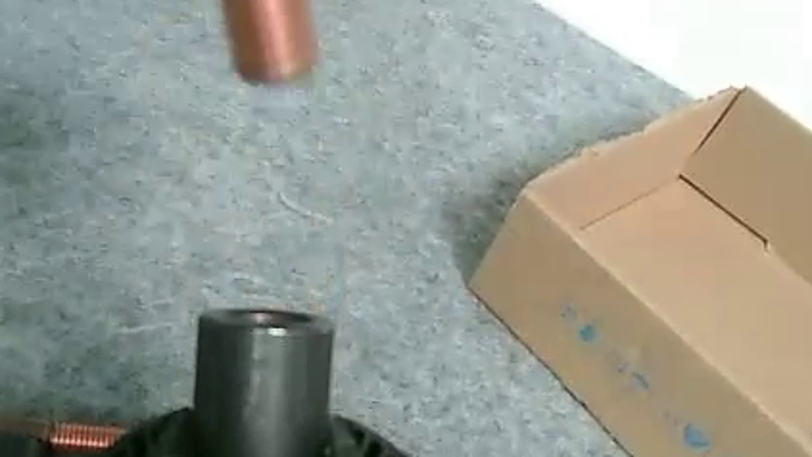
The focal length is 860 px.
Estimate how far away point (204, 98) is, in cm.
35.4
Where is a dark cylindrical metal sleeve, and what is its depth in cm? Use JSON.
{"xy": [262, 421], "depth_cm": 11.3}
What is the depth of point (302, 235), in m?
0.31
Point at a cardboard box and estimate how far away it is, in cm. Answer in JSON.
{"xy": [695, 271], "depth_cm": 35.1}
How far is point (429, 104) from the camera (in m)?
0.39
